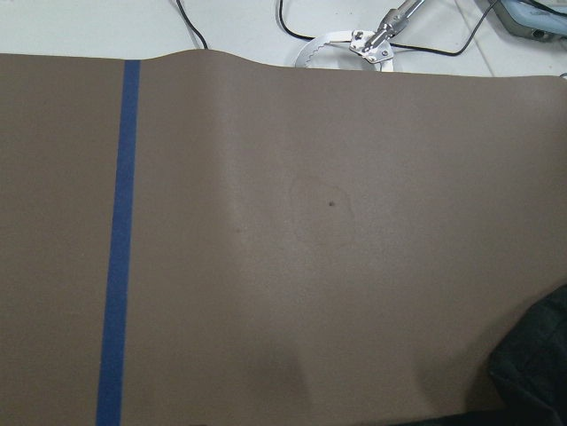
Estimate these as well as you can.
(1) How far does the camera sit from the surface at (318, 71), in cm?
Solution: Looks like 30.5 cm.
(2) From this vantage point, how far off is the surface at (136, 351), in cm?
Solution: Its depth is about 19.3 cm.
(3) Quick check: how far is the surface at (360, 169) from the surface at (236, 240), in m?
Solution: Approximately 0.096 m.
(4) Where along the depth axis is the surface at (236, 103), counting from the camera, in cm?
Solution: Roughly 27.5 cm from the viewpoint.
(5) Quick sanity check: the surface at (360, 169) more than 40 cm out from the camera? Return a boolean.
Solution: false
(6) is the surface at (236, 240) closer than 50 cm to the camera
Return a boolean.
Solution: true
